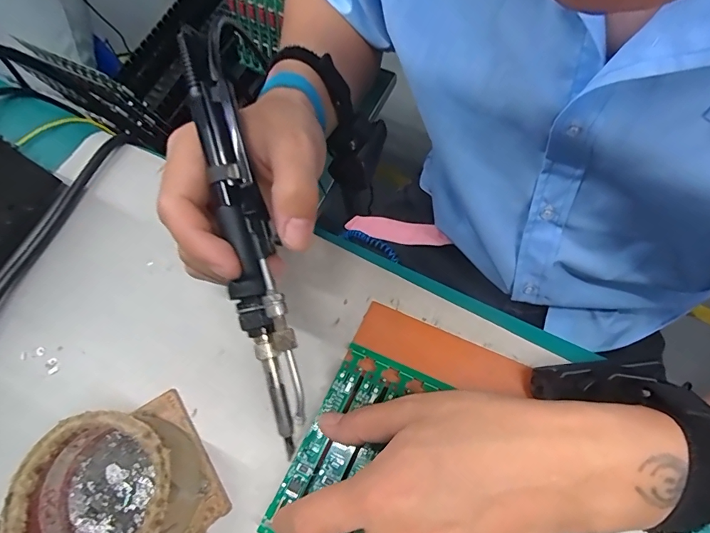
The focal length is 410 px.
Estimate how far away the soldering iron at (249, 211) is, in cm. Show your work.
Edges: (213, 19), (293, 454)
Real size across the line of sight ≈ 22.0 cm
Apparent size = √((293 − 213)² + (454 − 19)²) = 442 px
Depth = focal length × real size ÷ apparent size = 410 × 22.0 ÷ 442 = 20.4 cm
